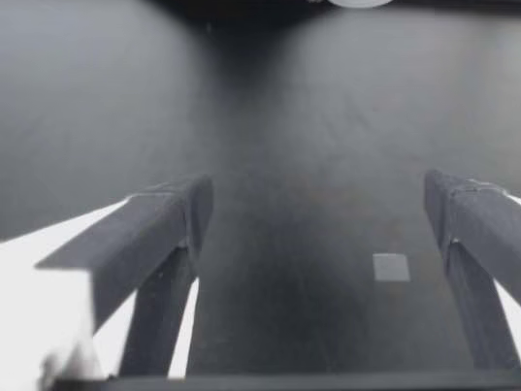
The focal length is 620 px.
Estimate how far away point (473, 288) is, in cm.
10.2
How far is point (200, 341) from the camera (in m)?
0.29
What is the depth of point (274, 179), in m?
0.37
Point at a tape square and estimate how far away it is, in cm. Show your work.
Location: (392, 266)
Edges: (374, 267), (408, 267)
Apparent size = 408 - 374 = 34 px
Actual size ≈ 1.9 cm
Distance = focal length × actual size / apparent size = 620 × 1.9 / 34 = 34.6 cm
